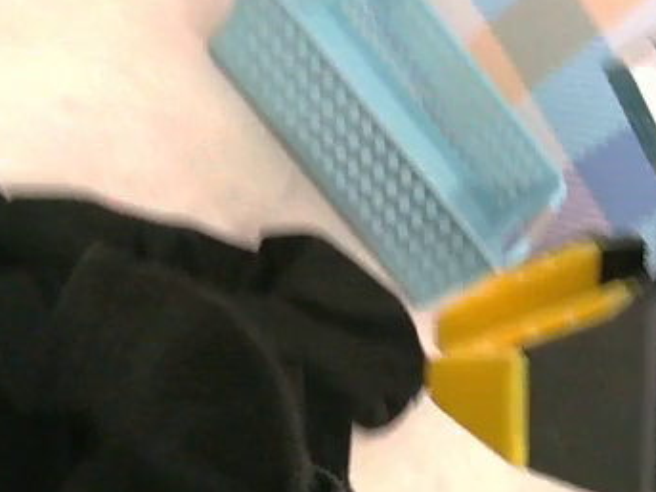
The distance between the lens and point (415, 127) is 74.3 cm.
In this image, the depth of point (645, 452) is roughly 19.6 cm.
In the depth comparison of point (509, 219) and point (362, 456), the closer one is point (362, 456).
